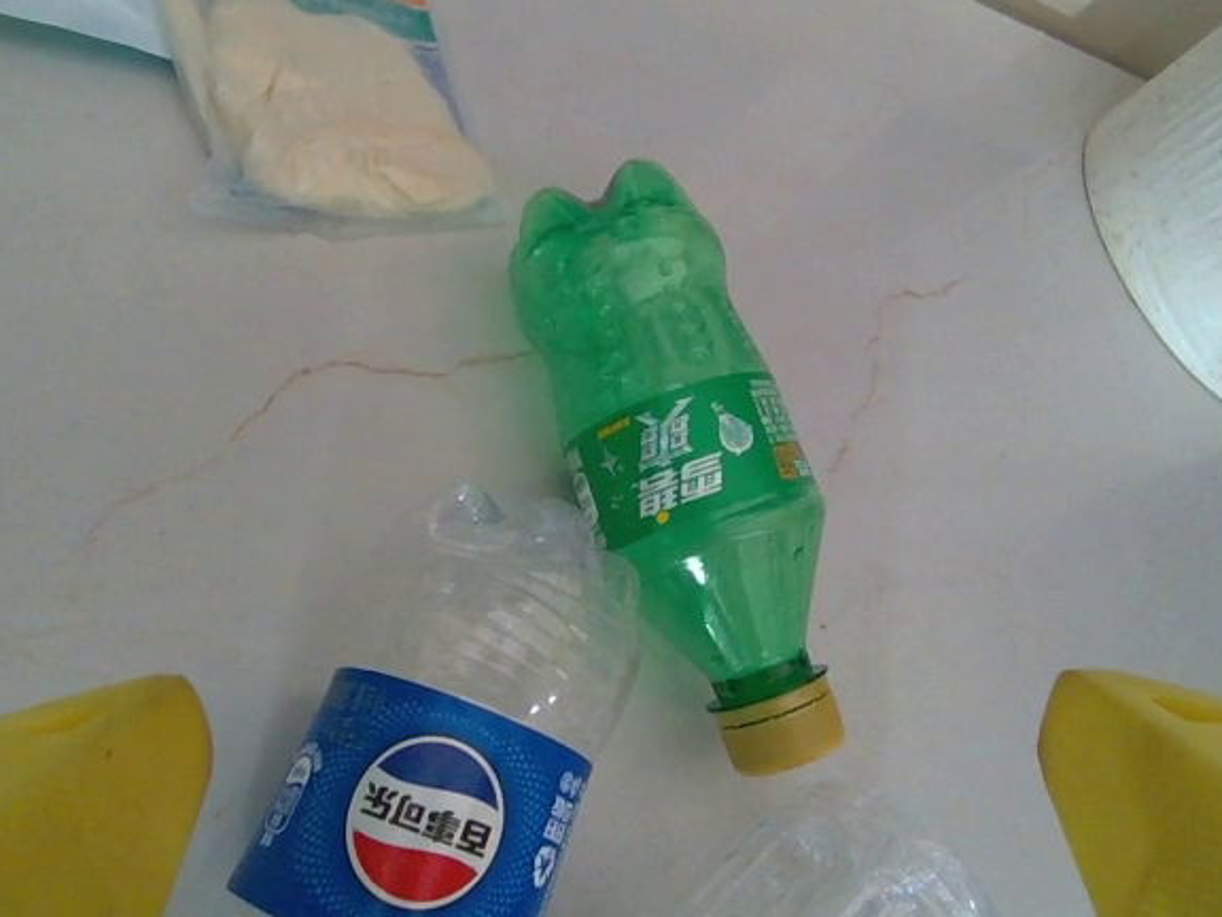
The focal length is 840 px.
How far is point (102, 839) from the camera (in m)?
0.077
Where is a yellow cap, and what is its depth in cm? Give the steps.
Location: (788, 731)
Edge pixels: (729, 750), (836, 711)
Size in the image = √((836 − 729)² + (750 − 711)²) = 114 px
Physical size ≈ 2.8 cm
Distance = focal length × physical size ÷ size in the image = 840 × 2.8 ÷ 114 = 20.6 cm
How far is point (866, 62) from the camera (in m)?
0.417
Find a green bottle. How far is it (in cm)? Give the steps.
Location: (694, 482)
Edge pixels: (580, 201), (805, 760)
Size in the image = √((805 − 580)² + (760 − 201)²) = 603 px
Physical size ≈ 15.2 cm
Distance = focal length × physical size ÷ size in the image = 840 × 15.2 ÷ 603 = 21.2 cm
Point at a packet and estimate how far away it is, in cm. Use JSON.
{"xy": [298, 20], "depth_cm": 24.9}
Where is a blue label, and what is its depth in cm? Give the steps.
Location: (421, 801)
Edge pixels: (284, 779), (556, 869)
Size in the image = √((556 − 284)² + (869 − 779)²) = 287 px
Physical size ≈ 5.2 cm
Distance = focal length × physical size ÷ size in the image = 840 × 5.2 ÷ 287 = 15.2 cm
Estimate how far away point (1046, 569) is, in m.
0.331
